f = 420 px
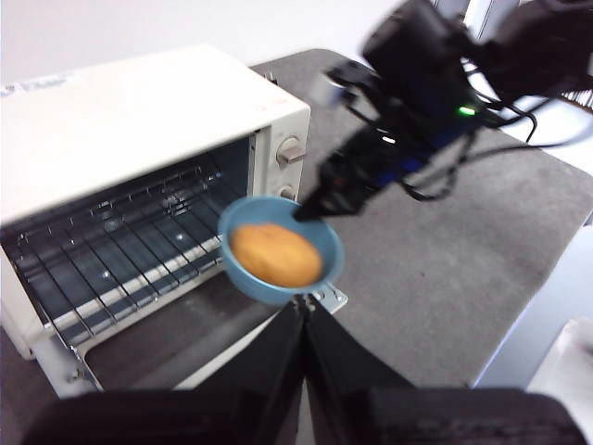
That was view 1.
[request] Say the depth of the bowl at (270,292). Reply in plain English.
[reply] Maybe 374 mm.
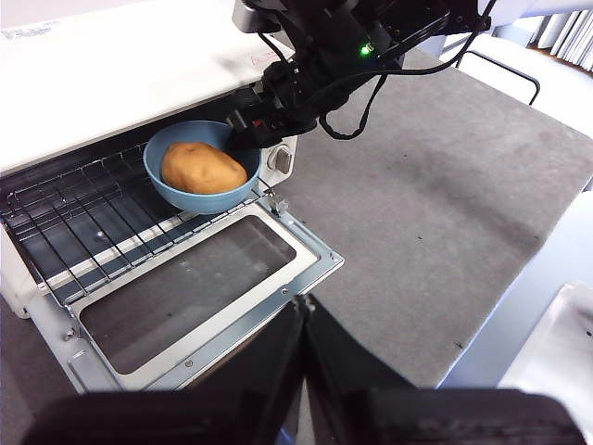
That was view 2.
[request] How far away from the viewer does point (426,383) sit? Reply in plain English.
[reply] That's 455 mm.
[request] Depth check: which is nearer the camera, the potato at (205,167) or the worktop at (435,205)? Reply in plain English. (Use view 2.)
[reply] The potato is in front.
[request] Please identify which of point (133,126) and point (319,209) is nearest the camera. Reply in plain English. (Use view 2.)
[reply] Point (133,126) is nearer the lens.
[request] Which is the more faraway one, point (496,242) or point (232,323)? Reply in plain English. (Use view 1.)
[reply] It's point (496,242).
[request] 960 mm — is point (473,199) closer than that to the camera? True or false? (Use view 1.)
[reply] True
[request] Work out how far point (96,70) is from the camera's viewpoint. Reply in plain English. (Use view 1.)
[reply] Roughly 491 mm.
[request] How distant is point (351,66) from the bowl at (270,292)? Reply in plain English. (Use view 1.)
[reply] My estimate is 213 mm.
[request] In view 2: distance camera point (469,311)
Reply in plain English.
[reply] Roughly 525 mm from the viewpoint.
